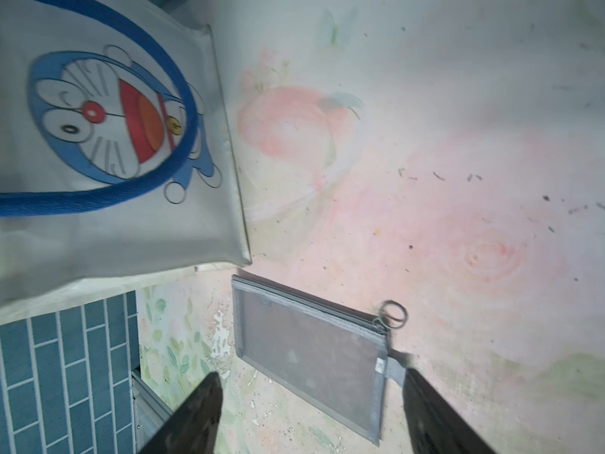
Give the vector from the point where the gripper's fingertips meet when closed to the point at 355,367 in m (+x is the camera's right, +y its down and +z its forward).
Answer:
(0.054, 0.086, 0.172)

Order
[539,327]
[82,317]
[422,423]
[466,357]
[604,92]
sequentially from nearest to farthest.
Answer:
[422,423]
[604,92]
[539,327]
[466,357]
[82,317]

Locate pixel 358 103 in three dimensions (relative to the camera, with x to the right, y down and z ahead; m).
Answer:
(0.054, -0.108, 0.244)

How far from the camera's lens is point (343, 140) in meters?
0.256

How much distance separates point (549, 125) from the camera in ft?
0.555

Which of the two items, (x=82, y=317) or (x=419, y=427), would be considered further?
(x=82, y=317)

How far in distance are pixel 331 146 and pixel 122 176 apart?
7.98 inches

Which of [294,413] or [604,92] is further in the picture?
[294,413]

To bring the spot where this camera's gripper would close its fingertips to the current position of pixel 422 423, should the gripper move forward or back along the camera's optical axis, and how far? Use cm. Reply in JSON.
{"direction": "back", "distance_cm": 1.8}

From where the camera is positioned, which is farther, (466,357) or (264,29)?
(264,29)

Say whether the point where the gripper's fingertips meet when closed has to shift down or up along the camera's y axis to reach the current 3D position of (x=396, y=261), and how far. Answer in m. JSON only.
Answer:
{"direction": "up", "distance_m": 0.023}

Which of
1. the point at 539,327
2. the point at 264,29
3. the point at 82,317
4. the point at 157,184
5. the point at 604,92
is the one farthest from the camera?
the point at 82,317

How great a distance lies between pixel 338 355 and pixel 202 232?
0.666 feet

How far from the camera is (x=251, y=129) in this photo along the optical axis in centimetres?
33.0

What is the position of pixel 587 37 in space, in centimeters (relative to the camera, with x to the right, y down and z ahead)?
(17.4, -10.8, 15.7)

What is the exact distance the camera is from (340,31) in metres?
0.251

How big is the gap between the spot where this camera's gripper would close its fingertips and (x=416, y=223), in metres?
0.170

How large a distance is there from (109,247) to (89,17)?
0.633ft

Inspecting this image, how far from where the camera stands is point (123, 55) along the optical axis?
0.254 m

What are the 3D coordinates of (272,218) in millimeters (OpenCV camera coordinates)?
(-38, -9, 320)

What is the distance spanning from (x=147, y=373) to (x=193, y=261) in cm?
47.7

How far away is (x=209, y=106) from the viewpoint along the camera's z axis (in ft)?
1.147

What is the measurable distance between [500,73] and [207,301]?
0.439m

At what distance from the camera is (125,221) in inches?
9.67

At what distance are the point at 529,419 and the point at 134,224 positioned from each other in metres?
0.365

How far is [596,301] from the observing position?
0.528 feet

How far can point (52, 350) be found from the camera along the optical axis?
51.9 centimetres
